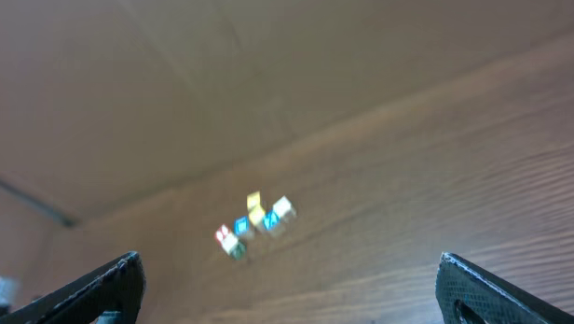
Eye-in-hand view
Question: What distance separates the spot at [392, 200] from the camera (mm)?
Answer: About 514 millimetres

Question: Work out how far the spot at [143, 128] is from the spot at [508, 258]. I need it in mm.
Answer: About 739 millimetres

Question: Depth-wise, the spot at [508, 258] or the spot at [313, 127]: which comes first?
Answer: The spot at [508, 258]

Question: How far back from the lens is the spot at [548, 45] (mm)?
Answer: About 569 millimetres

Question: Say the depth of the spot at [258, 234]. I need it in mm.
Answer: About 604 millimetres

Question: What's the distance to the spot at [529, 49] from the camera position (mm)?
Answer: About 583 millimetres

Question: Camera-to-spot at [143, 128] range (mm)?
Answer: About 720 millimetres

